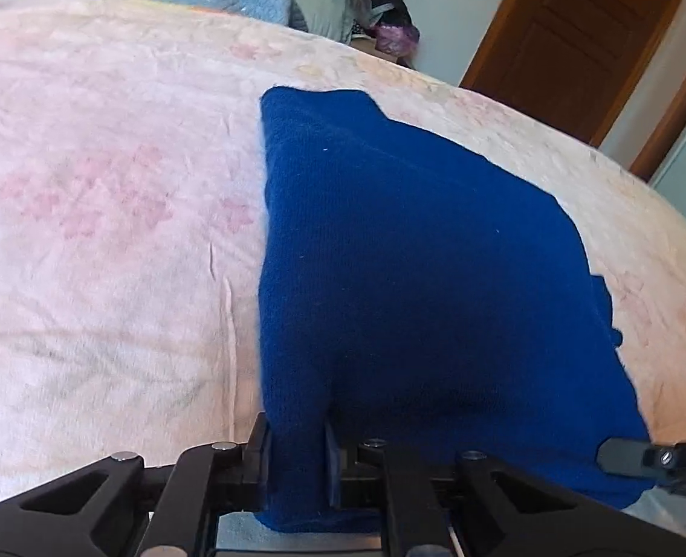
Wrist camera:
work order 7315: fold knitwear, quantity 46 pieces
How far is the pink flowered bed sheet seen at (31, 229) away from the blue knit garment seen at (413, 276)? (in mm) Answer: about 168 millimetres
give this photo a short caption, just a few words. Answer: gripper pinching folded blue fabric
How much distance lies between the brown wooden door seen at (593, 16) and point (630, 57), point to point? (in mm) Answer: about 317 millimetres
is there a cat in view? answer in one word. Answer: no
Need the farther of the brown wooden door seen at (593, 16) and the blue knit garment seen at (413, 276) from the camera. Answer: the brown wooden door
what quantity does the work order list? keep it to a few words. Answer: 46 pieces
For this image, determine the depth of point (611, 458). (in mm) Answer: about 169 millimetres
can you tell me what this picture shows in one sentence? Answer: a black gripper is holding the edge of a folded blue knit cloth lying on a pale flowered sheet, with a brown door in the background.
